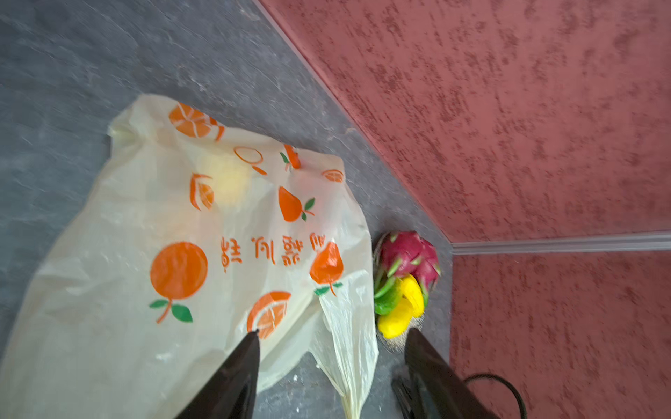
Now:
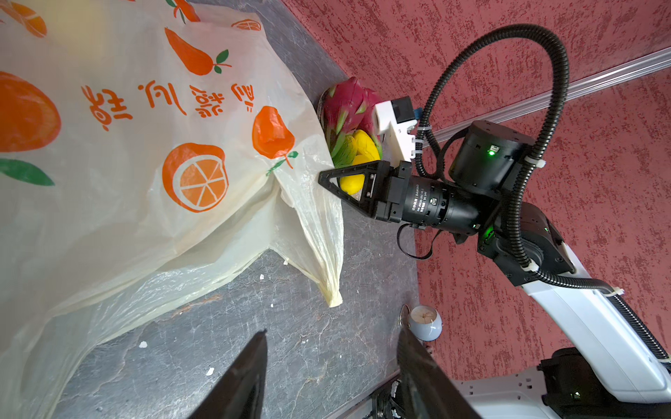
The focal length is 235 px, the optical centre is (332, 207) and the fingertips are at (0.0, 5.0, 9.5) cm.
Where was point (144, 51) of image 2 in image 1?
[263, 212]
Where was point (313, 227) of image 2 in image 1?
[345, 352]
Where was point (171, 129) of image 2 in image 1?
[263, 278]
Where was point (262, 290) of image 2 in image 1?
[293, 392]
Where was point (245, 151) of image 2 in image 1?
[304, 282]
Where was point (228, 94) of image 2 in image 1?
[306, 242]
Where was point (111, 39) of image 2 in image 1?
[249, 203]
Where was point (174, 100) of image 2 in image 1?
[271, 255]
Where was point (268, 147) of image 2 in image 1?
[319, 272]
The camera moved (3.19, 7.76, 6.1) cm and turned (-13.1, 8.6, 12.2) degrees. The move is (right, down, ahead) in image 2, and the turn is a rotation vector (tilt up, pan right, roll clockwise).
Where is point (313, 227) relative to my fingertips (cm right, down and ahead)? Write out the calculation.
In image 1: (345, 352)
Lens distortion: small, but non-square pixels can throw off triangulation
Depth by eye ≈ 27.6 cm
Right of the camera ≈ -2.2 cm
Down from the camera ≈ 2.2 cm
From the fingertips = (right, down, depth) - fingertips = (-2.2, 2.2, 27.6) - (0.0, 5.0, 9.5) = (-2.2, -2.8, 18.1) cm
Would closing now pinch that exact spot? no
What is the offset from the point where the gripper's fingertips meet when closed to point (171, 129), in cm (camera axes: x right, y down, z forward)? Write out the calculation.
In image 1: (263, 278)
Lens distortion: small, but non-square pixels can throw off triangulation
Depth by eye ≈ 17.1 cm
Right of the camera ≈ -11.7 cm
Down from the camera ≈ -5.4 cm
From the fingertips = (right, down, depth) - fingertips = (-11.7, -5.4, 17.1) - (0.0, 5.0, 9.5) = (-11.7, -10.4, 7.6) cm
Would closing now pinch that exact spot? no
